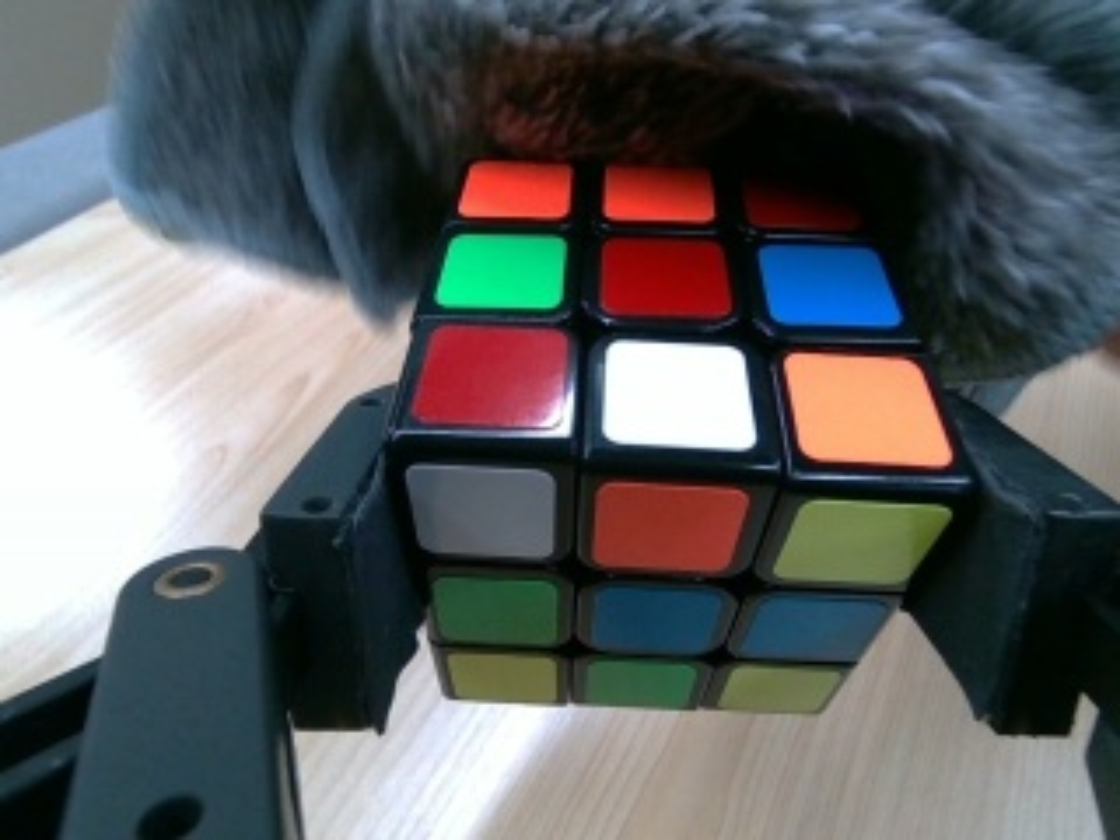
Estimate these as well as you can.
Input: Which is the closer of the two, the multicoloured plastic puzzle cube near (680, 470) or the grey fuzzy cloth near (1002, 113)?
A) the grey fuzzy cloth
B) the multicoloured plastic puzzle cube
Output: B
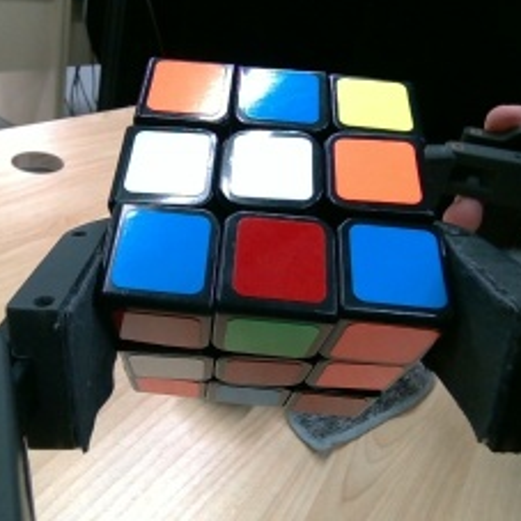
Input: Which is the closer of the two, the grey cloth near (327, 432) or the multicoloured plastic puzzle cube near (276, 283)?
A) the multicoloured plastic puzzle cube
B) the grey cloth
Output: A
